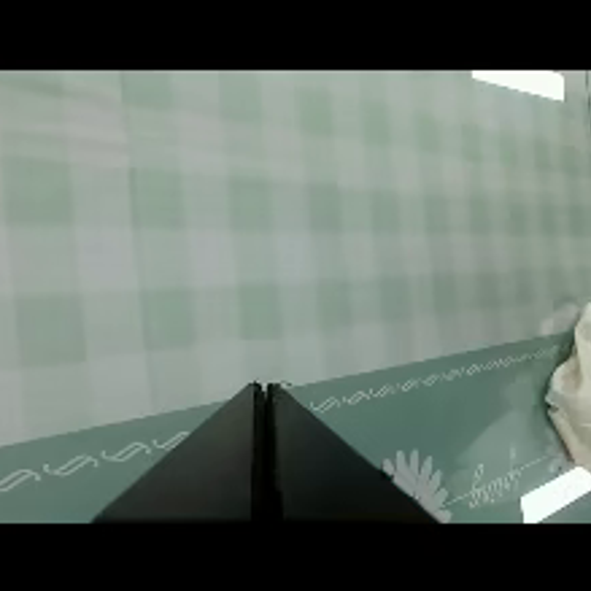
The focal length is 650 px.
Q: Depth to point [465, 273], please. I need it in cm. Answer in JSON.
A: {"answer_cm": 65.8}
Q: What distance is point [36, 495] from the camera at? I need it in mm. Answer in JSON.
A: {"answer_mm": 343}
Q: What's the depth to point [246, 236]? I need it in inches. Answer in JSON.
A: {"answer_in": 18.4}
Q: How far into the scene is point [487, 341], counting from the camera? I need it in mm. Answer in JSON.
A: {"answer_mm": 671}
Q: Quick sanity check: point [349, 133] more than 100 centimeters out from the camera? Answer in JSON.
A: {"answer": false}
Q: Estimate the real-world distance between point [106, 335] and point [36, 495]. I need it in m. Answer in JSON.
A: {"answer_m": 0.096}
